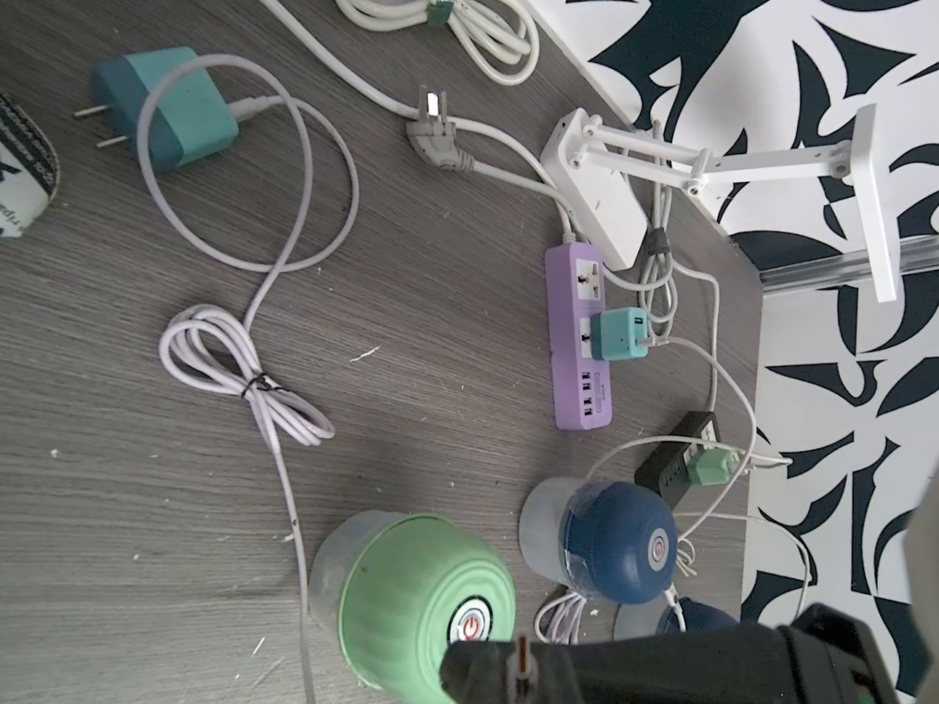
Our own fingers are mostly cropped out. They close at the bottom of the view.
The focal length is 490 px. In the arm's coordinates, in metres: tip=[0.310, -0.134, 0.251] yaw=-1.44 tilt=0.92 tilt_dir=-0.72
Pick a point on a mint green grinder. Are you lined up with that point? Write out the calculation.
Mint green grinder: at (414, 606)
Where the gripper would land if lowered straight down: (205, 535)
Gap right in the picture ≈ 0.059 m
Gap up in the picture ≈ -0.025 m
Picture right, in the arm's axes = (cos(yaw), sin(yaw)) = (cos(-1.44), sin(-1.44)) = (0.130, -0.991)
Picture up, in the arm's axes = (-sin(yaw), cos(yaw)) = (0.991, 0.130)
Move = gap right × picture right + gap up × picture up = 0.059 × (0.130, -0.991) + (-0.025) × (0.991, 0.130) = (-0.017, -0.062) m
New position = tip + move = (0.310, -0.134) + (-0.017, -0.062) = (0.293, -0.196) m
Length of the move = √((-0.017)² + (-0.062)²) = 0.064 m
Lined up (within 0.02 m)? 0.064 ≥ 0.02, so no
